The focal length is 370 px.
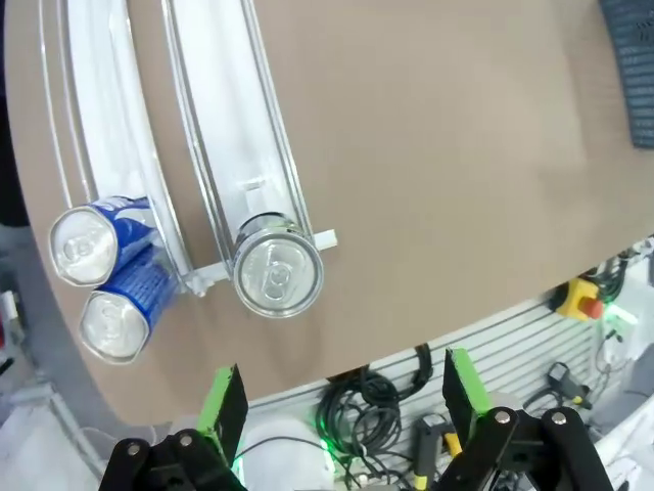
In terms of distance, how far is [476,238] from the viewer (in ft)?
1.356

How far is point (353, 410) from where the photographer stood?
1.907ft

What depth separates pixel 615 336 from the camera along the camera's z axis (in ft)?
2.213

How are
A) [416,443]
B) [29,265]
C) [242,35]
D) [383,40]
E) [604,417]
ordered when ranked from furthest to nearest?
1. [29,265]
2. [604,417]
3. [416,443]
4. [383,40]
5. [242,35]

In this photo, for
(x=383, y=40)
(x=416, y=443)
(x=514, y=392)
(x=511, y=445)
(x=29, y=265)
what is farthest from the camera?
(x=29, y=265)

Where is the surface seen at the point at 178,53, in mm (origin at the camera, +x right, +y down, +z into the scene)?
(-149, -201, 292)

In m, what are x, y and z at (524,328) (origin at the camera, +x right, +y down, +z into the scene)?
(0.371, 0.125, 0.648)

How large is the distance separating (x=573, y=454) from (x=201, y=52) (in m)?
0.384

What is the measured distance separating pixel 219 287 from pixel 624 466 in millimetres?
1225

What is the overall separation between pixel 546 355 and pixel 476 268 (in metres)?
0.426

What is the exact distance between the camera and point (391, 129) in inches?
14.19

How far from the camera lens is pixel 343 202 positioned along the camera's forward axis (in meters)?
0.367

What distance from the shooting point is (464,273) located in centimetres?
42.0

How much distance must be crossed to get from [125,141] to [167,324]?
0.189m

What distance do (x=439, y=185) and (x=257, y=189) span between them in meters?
0.195

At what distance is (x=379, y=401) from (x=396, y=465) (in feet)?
0.596

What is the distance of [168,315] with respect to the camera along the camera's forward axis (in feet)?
1.154

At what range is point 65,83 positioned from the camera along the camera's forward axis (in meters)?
0.269

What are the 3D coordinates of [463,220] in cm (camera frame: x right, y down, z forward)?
(14.8, -5.1, 40.4)

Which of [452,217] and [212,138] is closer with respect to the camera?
[212,138]

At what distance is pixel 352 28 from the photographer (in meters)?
0.325

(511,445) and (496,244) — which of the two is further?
(496,244)
